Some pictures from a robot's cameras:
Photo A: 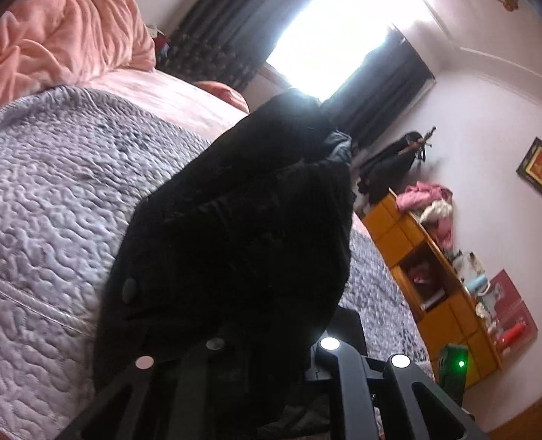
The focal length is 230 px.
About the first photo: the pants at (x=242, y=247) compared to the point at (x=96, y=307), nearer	The pants at (x=242, y=247)
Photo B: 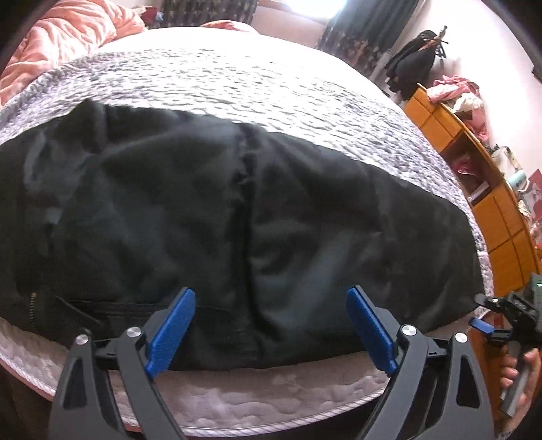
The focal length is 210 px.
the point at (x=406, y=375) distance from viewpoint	0.04 m
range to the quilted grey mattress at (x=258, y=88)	0.30 m
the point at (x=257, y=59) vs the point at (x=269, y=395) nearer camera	The point at (x=269, y=395)
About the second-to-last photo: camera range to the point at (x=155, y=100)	0.69 m
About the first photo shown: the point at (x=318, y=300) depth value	0.08 m
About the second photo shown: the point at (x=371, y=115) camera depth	0.41 m
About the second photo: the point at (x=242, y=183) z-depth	0.15 m
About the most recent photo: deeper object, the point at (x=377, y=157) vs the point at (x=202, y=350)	The point at (x=377, y=157)
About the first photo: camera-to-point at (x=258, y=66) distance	2.49 m
